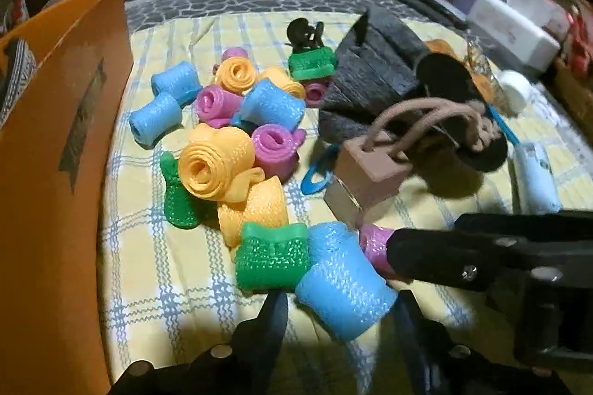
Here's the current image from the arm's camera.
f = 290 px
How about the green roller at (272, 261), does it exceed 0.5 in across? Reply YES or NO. YES.
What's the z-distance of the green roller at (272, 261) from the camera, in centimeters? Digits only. 10.7
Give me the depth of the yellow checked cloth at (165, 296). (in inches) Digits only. 4.2
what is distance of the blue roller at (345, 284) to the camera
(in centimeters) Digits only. 10.6
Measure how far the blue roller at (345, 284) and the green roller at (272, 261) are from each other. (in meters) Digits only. 0.029
